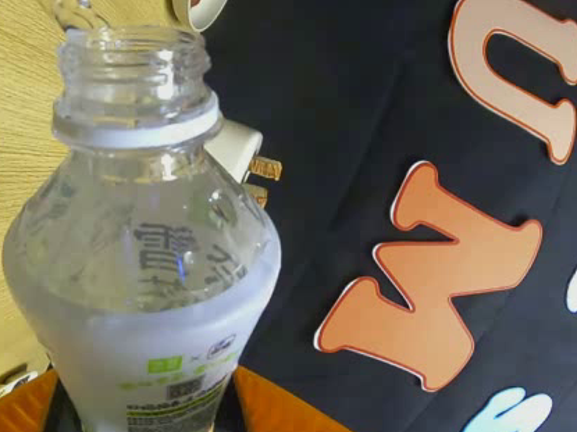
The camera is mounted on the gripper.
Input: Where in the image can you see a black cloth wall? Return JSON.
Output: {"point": [360, 79]}
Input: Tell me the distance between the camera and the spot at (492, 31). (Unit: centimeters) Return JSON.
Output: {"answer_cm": 69.8}
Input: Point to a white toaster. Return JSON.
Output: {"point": null}
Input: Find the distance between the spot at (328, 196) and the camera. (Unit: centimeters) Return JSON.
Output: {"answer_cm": 68.0}
